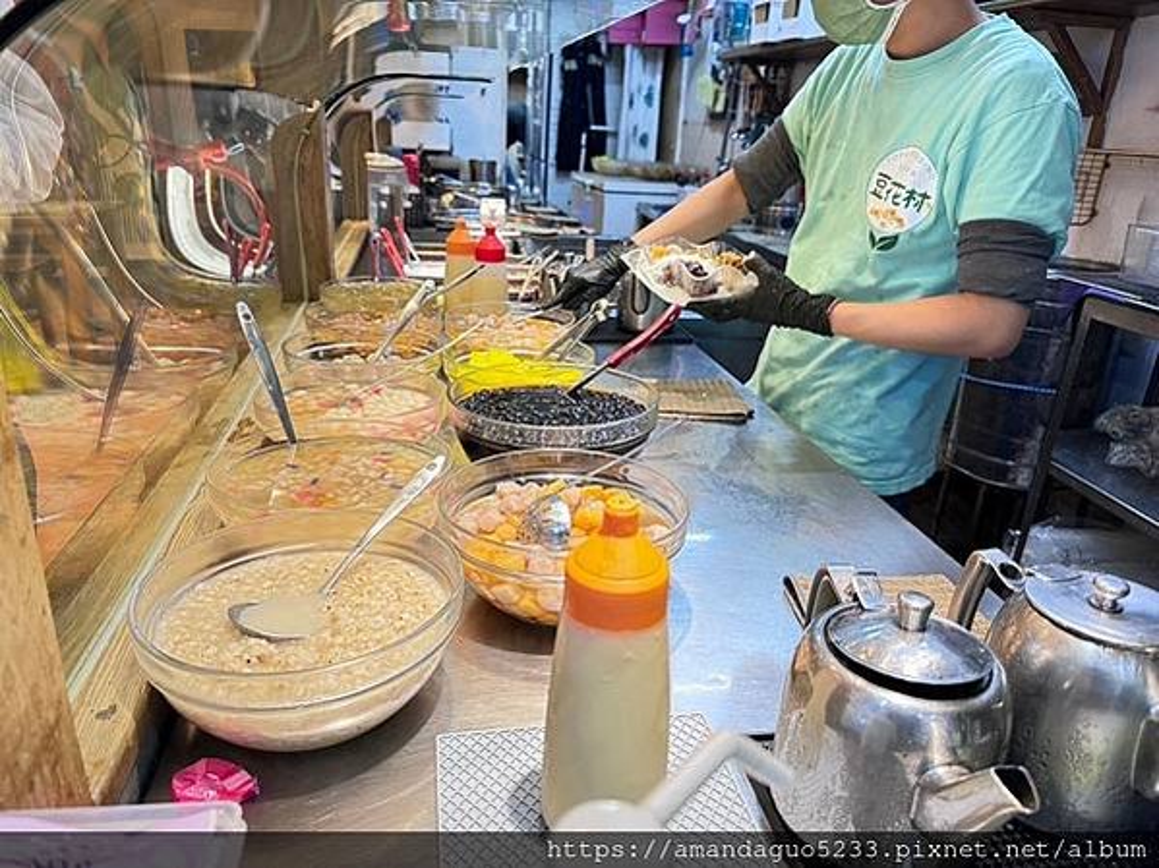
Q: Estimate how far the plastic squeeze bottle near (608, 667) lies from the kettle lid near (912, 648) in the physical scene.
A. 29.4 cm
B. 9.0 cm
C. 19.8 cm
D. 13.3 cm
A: C
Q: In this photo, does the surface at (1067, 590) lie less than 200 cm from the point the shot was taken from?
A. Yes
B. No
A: A
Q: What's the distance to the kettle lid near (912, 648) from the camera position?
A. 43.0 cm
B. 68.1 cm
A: B
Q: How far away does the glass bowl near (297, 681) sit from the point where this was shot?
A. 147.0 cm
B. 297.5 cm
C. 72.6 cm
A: C
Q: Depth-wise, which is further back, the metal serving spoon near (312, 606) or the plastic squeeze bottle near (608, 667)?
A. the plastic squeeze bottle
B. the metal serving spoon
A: B
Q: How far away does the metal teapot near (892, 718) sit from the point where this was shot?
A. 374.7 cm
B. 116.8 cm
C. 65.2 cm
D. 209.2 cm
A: C
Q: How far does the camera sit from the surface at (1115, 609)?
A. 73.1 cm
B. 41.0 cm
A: A
